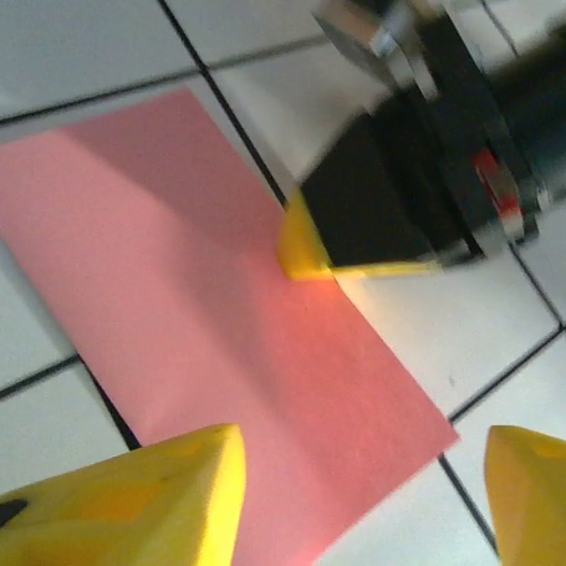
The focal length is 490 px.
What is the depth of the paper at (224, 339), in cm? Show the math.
Actual size ~ 20.0 cm
Edges: (63, 126), (360, 518)
Size in the image = sqrt((360 - 63)**2 + (518 - 126)**2) = 492 px
Depth = focal length * actual size / size in the image = 490 * 20.0 / 492 = 19.9 cm
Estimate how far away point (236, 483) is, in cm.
9.0
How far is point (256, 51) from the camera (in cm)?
25.0
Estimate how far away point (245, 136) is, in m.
0.23
